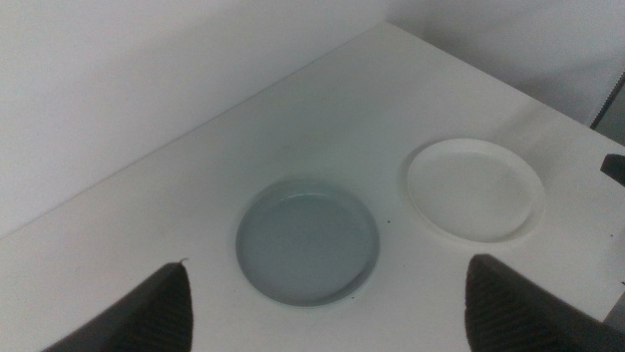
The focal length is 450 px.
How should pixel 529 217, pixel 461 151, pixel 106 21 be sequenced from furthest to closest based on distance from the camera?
pixel 461 151, pixel 529 217, pixel 106 21

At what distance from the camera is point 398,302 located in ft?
1.76

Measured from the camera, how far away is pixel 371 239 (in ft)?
1.93

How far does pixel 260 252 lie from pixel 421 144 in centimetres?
30.1

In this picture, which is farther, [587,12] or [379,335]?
[587,12]

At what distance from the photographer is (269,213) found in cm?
62.6

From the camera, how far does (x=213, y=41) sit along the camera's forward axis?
2.207ft

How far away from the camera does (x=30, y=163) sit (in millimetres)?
588

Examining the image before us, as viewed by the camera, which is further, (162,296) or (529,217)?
(529,217)

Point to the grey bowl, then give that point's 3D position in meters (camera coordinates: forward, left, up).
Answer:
(307, 241), at (0.595, 0.007, -0.087)

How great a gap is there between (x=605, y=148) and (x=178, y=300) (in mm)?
739

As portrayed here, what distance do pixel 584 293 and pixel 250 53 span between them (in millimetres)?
578

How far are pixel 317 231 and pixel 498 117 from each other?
0.36m

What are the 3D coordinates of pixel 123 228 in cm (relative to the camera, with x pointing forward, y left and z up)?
(62.7, 26.1, -7.3)

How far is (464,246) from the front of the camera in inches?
22.72

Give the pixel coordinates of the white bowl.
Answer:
[475,188]

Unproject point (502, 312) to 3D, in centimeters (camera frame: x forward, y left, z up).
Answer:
(9.7, -4.1, -2.9)

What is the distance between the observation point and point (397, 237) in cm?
59.3

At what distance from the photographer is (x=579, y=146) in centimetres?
67.9
